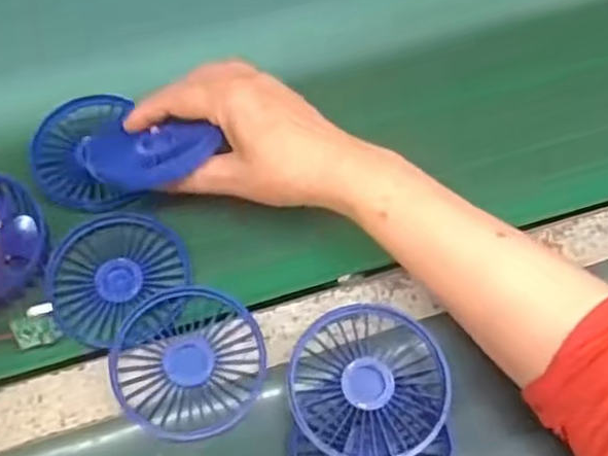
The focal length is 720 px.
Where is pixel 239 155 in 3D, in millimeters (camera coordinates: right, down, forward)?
(-37, -41, 410)

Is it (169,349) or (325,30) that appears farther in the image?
(325,30)

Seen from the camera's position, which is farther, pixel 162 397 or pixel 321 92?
pixel 321 92

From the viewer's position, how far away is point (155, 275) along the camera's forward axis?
1.467 ft

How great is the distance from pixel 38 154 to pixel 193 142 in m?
0.125

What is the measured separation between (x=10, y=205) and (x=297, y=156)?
0.198 meters

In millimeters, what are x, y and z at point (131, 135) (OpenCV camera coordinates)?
(-109, -58, 450)

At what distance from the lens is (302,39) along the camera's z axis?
0.691 meters

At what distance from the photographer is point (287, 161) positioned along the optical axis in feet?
1.309

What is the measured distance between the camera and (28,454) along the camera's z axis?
39.6 centimetres

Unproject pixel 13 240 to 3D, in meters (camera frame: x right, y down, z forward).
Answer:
(-0.184, 0.008, 0.447)

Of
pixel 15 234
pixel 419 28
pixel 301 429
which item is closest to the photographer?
pixel 301 429

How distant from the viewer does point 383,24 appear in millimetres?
633

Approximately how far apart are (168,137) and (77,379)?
0.505ft

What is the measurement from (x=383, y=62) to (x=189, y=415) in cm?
37.0

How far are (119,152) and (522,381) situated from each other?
0.890 feet

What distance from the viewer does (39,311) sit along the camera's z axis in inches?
16.41

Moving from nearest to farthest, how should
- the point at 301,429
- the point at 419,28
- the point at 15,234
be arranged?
1. the point at 301,429
2. the point at 15,234
3. the point at 419,28

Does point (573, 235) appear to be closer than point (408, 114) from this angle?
Yes

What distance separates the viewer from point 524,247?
0.375 meters

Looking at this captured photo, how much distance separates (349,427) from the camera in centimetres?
39.3

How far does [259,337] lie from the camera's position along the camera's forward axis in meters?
0.422
